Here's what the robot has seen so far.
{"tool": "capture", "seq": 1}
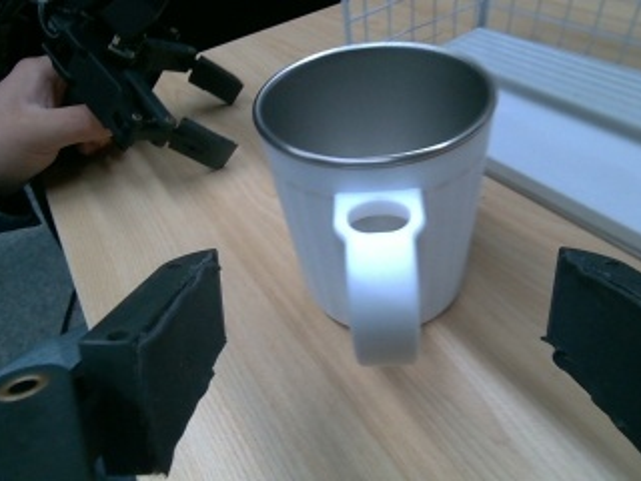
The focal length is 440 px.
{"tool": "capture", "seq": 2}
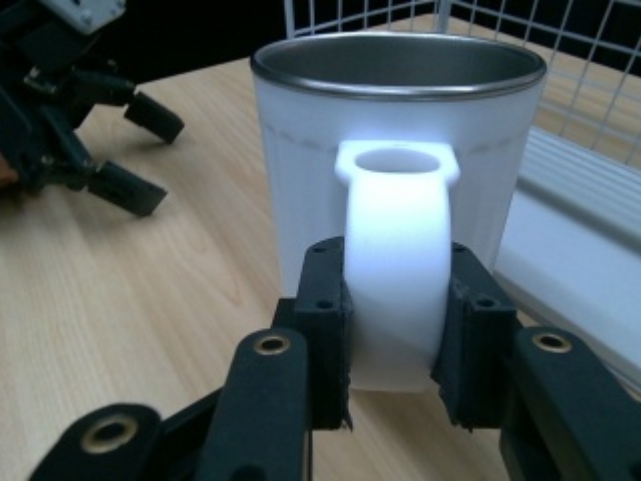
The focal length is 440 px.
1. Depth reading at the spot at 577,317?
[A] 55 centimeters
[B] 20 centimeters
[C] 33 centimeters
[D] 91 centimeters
[B]
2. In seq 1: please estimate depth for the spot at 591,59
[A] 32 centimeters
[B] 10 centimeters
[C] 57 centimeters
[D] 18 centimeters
[A]
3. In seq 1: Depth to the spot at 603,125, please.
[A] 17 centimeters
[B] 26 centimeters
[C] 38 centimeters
[B]
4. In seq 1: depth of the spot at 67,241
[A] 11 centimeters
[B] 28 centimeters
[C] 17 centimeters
[B]
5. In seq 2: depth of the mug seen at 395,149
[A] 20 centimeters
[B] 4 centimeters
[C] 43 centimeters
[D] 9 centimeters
[D]
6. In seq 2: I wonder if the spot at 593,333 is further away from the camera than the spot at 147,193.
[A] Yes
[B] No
[B]
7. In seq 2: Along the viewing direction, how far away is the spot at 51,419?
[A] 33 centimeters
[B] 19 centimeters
[B]
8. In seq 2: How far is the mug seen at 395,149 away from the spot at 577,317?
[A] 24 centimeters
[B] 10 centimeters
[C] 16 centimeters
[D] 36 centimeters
[C]
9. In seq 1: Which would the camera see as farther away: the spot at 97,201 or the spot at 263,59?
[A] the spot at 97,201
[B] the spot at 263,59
[B]
